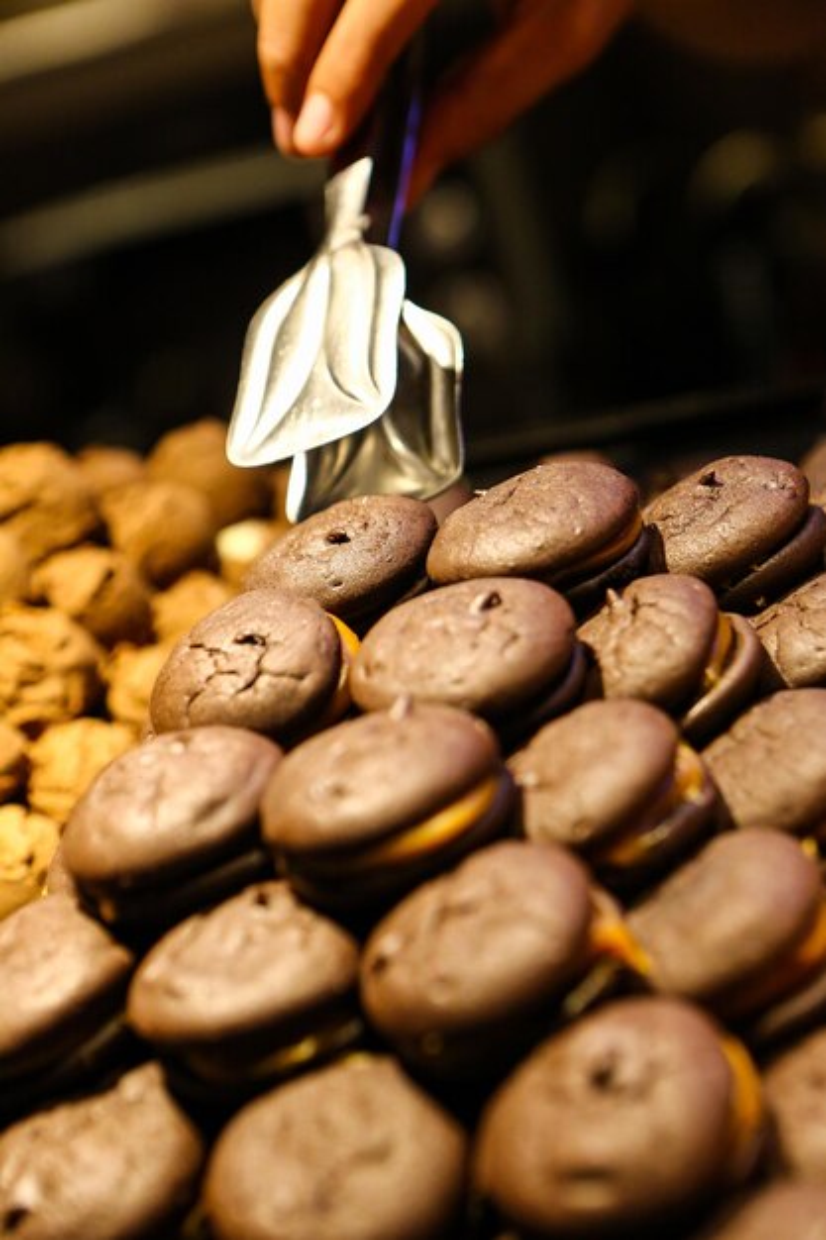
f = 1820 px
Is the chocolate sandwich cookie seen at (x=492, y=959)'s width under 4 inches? yes
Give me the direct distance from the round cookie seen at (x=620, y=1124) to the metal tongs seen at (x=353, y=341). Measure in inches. 8.7 inches
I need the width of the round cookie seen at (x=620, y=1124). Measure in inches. 2.0 inches
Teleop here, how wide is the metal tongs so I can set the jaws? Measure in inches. 2.2 inches
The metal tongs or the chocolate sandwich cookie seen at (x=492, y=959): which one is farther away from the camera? the metal tongs
